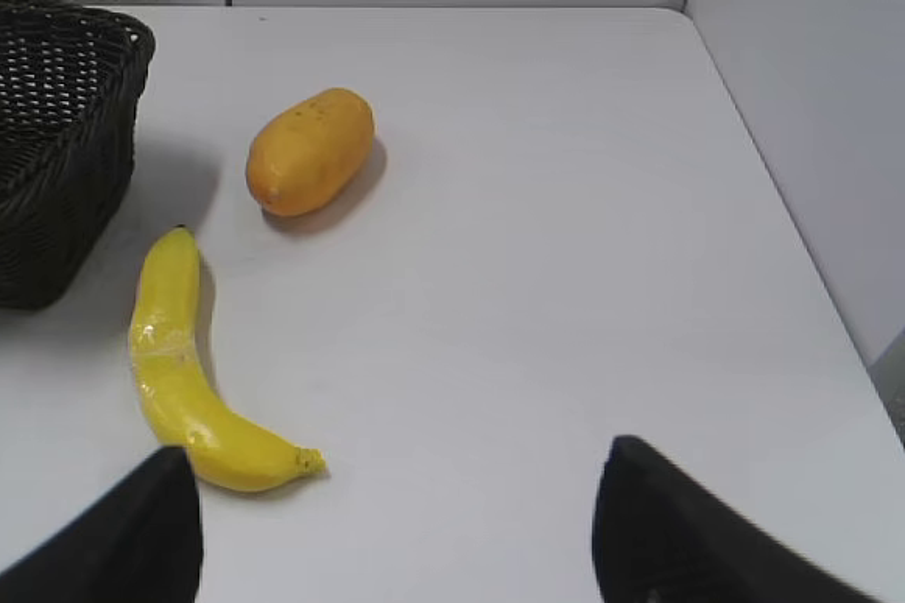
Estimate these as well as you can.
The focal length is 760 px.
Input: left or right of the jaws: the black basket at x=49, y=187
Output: Left.
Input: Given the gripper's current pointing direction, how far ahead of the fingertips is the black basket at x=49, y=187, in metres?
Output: 0.245 m.
